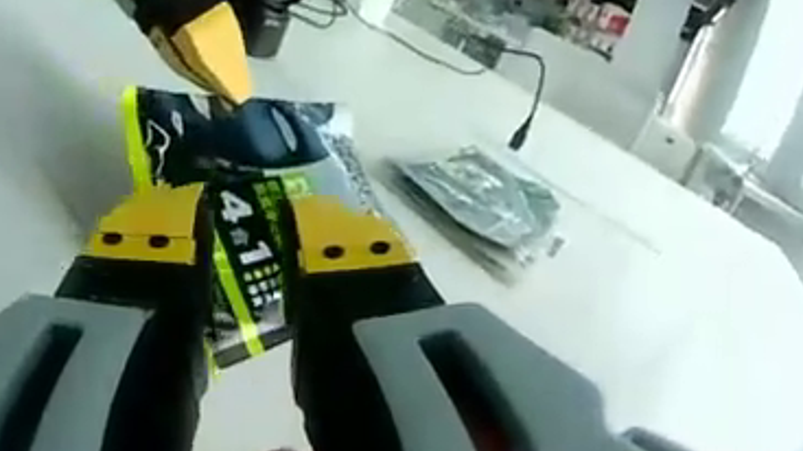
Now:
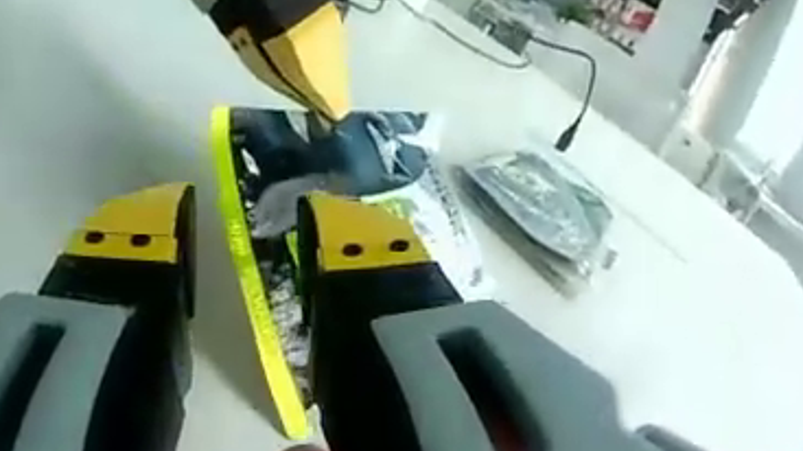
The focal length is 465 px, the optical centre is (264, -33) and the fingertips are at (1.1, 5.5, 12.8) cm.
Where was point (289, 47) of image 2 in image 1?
[189, 38]
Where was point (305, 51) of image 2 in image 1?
[202, 42]
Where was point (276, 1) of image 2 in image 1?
[180, 2]
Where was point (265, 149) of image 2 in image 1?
[172, 126]
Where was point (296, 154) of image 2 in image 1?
[200, 131]
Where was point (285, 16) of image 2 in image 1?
[186, 13]
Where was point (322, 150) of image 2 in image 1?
[224, 129]
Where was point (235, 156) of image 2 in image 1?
[142, 129]
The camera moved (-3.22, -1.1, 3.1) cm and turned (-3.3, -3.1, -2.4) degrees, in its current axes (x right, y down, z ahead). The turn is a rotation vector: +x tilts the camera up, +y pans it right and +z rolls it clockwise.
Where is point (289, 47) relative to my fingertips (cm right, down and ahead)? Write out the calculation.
Match in image 1: (189, 38)
Lens distortion: small
Without the rotation = (189, 38) rotated by (3.3, 3.1, 2.4) degrees = (213, 8)
Parallax in x = 213 - 289 = -76 px
Pixels from centre = 213 - 264 = -51 px
Depth = (focal length × move right - pixels from centre × move ahead) / parallax = (465 × (-3.22) - (-51) × 3.1) / (-76) = (-1497.3 - (-158.1)) / (-76) = -1339.2 / (-76) = 17.6 cm
Right of the camera = (x - centre x) × depth / focal length = (289 - 264) × 17.6 / 465 = 0.9 cm
Down from the camera = (y - centre y) × depth / focal length = (47 - (-33)) × 17.6 / 465 = 3.0 cm
From the fingertips = (right, down, depth) - fingertips = (0.9, 3.0, 17.6) - (1.1, 5.5, 12.8) = (-0.2, -2.5, 4.8) cm
Between the fingers? no
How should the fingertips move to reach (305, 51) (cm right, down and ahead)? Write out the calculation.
Match in image 1: (202, 42)
Lens distortion: small
Without the rotation = (202, 42) rotated by (3.3, 3.1, 2.4) degrees = (225, 12)
Parallax in x = 225 - 305 = -80 px
Pixels from centre = 225 - 264 = -39 px
Depth = (focal length × move right - pixels from centre × move ahead) / parallax = (465 × (-3.22) - (-39) × 3.1) / (-80) = (-1497.3 - (-120.9)) / (-80) = -1376.4 / (-80) = 17.2 cm
Right of the camera = (x - centre x) × depth / focal length = (305 - 264) × 17.2 / 465 = 1.5 cm
Down from the camera = (y - centre y) × depth / focal length = (51 - (-33)) × 17.2 / 465 = 3.1 cm
From the fingertips = (right, down, depth) - fingertips = (1.5, 3.1, 17.2) - (1.1, 5.5, 12.8) = (0.4, -2.4, 4.4) cm
Between the fingers? no
